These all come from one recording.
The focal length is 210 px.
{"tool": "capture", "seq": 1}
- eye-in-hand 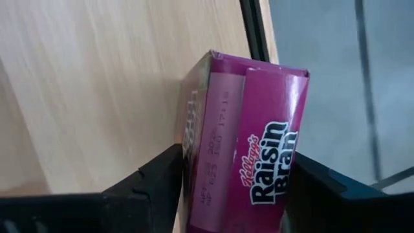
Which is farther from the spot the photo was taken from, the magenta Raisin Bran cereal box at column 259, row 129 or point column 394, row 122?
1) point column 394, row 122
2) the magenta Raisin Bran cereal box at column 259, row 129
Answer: 1) point column 394, row 122
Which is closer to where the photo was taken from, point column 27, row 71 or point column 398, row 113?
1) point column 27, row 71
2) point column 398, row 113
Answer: 1) point column 27, row 71
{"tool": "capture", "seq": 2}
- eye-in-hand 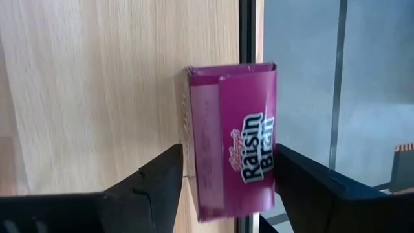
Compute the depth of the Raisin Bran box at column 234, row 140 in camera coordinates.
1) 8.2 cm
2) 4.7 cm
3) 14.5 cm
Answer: 1) 8.2 cm
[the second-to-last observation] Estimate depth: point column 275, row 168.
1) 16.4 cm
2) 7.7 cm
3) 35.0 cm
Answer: 2) 7.7 cm
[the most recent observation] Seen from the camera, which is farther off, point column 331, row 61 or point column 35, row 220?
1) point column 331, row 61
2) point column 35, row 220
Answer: 1) point column 331, row 61
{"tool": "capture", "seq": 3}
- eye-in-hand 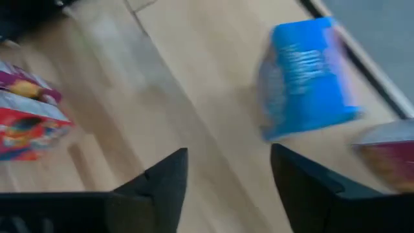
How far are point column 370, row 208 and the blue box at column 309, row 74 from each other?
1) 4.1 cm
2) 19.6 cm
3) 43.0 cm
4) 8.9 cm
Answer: 4) 8.9 cm
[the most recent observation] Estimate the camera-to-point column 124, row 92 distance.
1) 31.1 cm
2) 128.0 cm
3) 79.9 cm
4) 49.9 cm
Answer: 1) 31.1 cm
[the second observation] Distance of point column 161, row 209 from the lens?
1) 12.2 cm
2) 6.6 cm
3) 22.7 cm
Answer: 2) 6.6 cm
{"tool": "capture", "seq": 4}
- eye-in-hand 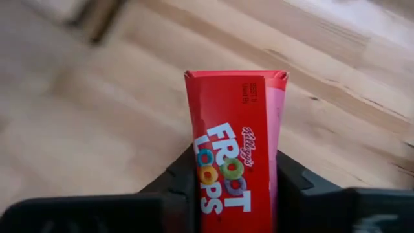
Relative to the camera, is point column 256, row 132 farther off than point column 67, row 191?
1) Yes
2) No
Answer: 2) No
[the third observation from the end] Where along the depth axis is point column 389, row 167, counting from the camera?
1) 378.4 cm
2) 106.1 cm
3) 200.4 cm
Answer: 3) 200.4 cm
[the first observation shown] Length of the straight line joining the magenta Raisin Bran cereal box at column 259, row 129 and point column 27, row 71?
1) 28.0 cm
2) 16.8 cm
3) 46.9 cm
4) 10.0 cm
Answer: 2) 16.8 cm
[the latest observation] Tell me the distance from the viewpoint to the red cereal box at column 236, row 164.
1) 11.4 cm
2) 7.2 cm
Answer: 2) 7.2 cm
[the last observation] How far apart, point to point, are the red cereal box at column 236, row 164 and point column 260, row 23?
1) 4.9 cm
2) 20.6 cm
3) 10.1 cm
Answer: 2) 20.6 cm
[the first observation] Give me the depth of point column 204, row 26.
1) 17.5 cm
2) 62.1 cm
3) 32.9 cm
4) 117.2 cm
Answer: 1) 17.5 cm
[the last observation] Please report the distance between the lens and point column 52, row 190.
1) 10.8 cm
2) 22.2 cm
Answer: 2) 22.2 cm
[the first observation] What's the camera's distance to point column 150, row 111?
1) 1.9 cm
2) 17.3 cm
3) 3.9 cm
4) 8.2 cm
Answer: 2) 17.3 cm
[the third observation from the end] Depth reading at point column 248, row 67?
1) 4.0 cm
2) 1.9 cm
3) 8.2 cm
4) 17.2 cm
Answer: 3) 8.2 cm
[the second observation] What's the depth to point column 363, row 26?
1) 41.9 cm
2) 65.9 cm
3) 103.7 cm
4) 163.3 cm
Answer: 4) 163.3 cm
